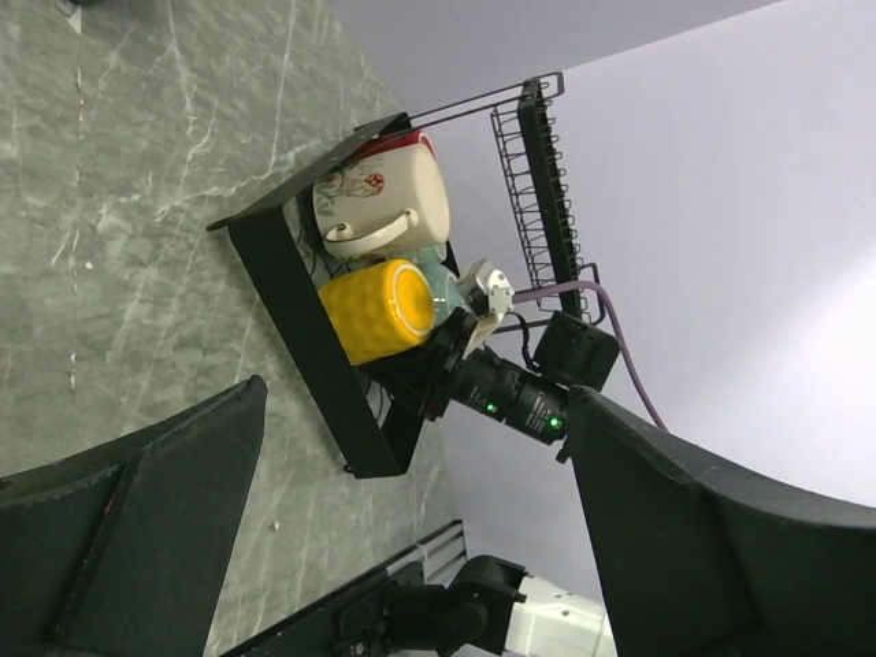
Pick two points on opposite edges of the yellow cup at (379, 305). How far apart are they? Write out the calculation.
Real size: about 8.2 cm
Endpoints: (365, 268), (397, 352)
Apparent size = sqrt((397 - 365)^2 + (352 - 268)^2) = 90 px
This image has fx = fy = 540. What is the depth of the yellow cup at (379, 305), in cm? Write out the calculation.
Depth = focal length * real size / apparent size = 540 * 8.2 / 90 = 49.2 cm
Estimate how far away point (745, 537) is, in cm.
6.3
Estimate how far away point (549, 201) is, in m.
0.54
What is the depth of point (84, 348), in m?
0.31
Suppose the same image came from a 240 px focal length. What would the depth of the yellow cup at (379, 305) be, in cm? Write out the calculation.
Depth = focal length * real size / apparent size = 240 * 8.2 / 90 = 21.9 cm
